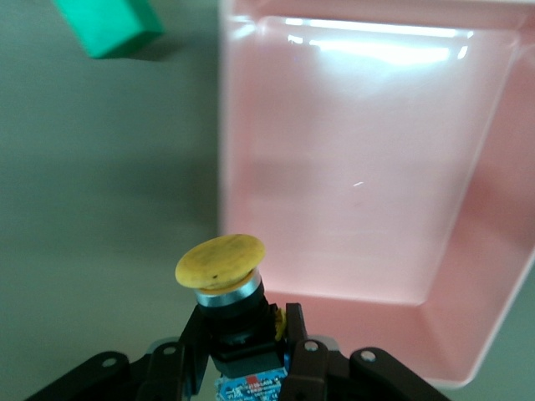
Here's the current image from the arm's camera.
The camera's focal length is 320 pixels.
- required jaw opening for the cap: 3.9cm
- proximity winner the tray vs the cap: the cap
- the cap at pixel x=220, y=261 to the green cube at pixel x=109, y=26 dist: 21.3cm
